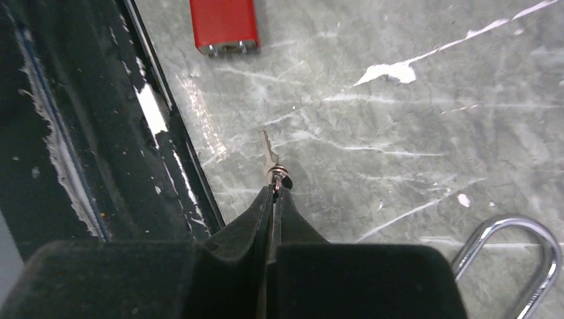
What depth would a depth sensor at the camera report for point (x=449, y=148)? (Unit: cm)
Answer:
16.2 cm
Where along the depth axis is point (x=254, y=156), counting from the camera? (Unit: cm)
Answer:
17.0 cm
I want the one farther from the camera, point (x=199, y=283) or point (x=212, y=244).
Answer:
point (x=212, y=244)
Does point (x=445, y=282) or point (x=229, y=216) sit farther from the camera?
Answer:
point (x=229, y=216)
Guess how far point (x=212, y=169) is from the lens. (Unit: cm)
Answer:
17.2 cm
